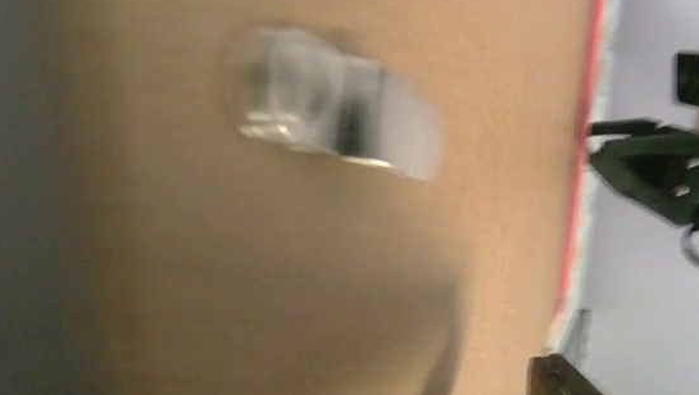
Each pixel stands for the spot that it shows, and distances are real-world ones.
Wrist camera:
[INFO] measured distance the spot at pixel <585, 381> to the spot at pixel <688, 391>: 82.1cm.
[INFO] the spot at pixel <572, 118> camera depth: 36.1cm.
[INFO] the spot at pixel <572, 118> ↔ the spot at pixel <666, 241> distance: 43.9cm.
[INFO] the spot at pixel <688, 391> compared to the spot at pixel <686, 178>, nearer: The spot at pixel <686, 178>.
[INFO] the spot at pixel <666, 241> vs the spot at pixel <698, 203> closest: The spot at pixel <698, 203>.
